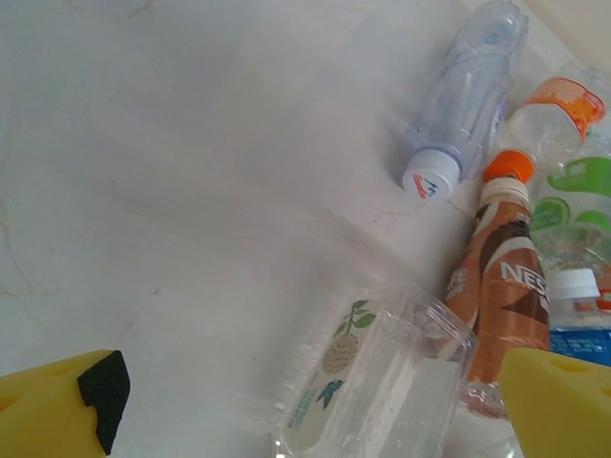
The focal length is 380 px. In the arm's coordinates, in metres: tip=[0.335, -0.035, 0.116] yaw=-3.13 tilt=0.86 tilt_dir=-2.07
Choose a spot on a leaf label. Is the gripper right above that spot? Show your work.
Leaf label: at (338, 361)
Spot straight below the gripper: (207, 353)
Gap right in the image ~ 0.053 m
Gap up in the image ~ -0.004 m
Image right, in the arm's axes = (cos(yaw), sin(yaw)) = (cos(-3.13), sin(-3.13)) = (-1.000, -0.012)
Image up, in the arm's axes = (-sin(yaw), cos(yaw)) = (0.012, -1.000)
Move = gap right * image right + gap up * image up = 0.053 * (-1.000, -0.012) + (-0.004) * (0.012, -1.000) = (-0.053, 0.003) m
New position = tip + move = (0.335, -0.035) + (-0.053, 0.003) = (0.282, -0.032) m
Length of the move = sqrt((-0.053)**2 + 0.003**2) = 0.053 m
Lined up (within 0.02 m)? 0.053 >= 0.02, so no
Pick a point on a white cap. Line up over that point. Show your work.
White cap: at (432, 176)
Spot straight below the gripper: (207, 353)
Gap right in the image ~ 0.117 m
Gap up in the image ~ 0.100 m
Image right, in the arm's axes = (cos(yaw), sin(yaw)) = (cos(-3.13), sin(-3.13)) = (-1.000, -0.012)
Image up, in the arm's axes = (-sin(yaw), cos(yaw)) = (0.012, -1.000)
Move = gap right * image right + gap up * image up = 0.117 * (-1.000, -0.012) + 0.100 * (0.012, -1.000) = (-0.116, -0.101) m
New position = tip + move = (0.335, -0.035) + (-0.116, -0.101) = (0.219, -0.136) m
Length of the move = sqrt((-0.116)**2 + (-0.101)**2) = 0.154 m
Lined up already (within 0.02 m)? 0.154 >= 0.02, so no
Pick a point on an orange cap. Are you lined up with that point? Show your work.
Orange cap: at (510, 165)
Spot straight below the gripper: (207, 353)
Gap right in the image ~ 0.213 m
Gap up in the image ~ 0.132 m
Image right, in the arm's axes = (cos(yaw), sin(yaw)) = (cos(-3.13), sin(-3.13)) = (-1.000, -0.012)
Image up, in the arm's axes = (-sin(yaw), cos(yaw)) = (0.012, -1.000)
Move = gap right * image right + gap up * image up = 0.213 * (-1.000, -0.012) + 0.132 * (0.012, -1.000) = (-0.211, -0.135) m
New position = tip + move = (0.335, -0.035) + (-0.211, -0.135) = (0.124, -0.170) m
Length of the move = sqrt((-0.211)**2 + (-0.135)**2) = 0.250 m
Lined up (within 0.02 m)? 0.250 >= 0.02, so no
